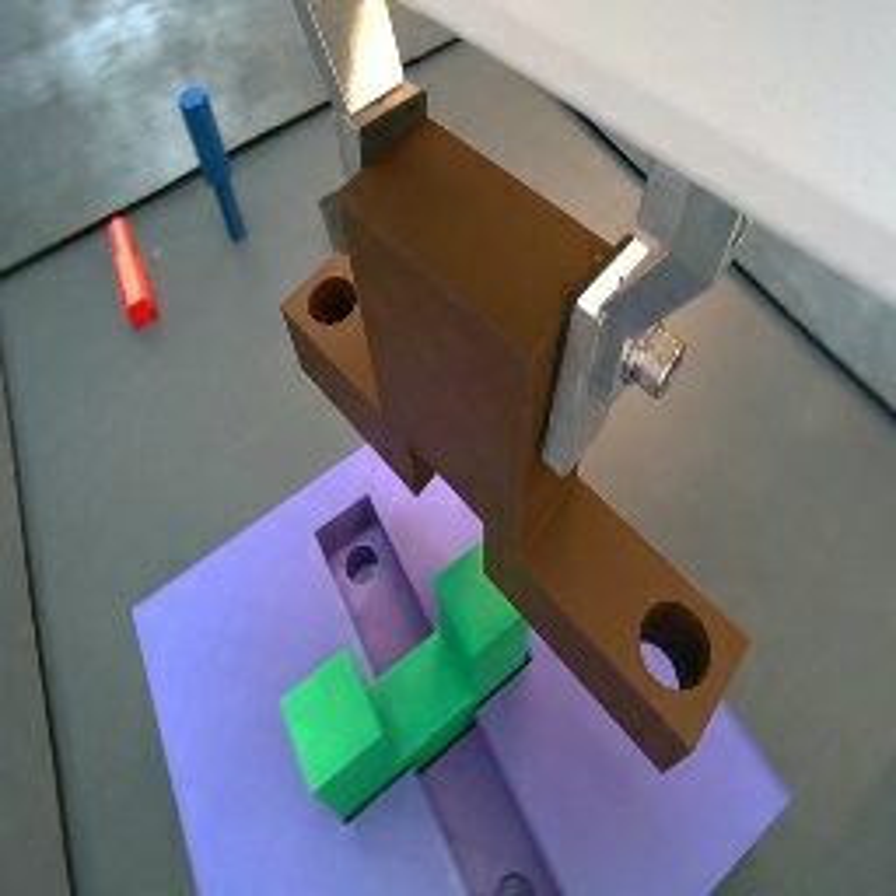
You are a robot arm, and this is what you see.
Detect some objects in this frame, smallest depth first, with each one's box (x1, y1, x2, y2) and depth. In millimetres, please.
- green block: [280, 651, 399, 819], 207 mm
- green block: [434, 546, 528, 700], 218 mm
- purple square base plate: [133, 448, 788, 896], 241 mm
- green block: [371, 634, 476, 770], 252 mm
- blue peg: [178, 88, 245, 242], 417 mm
- red peg: [108, 217, 158, 329], 457 mm

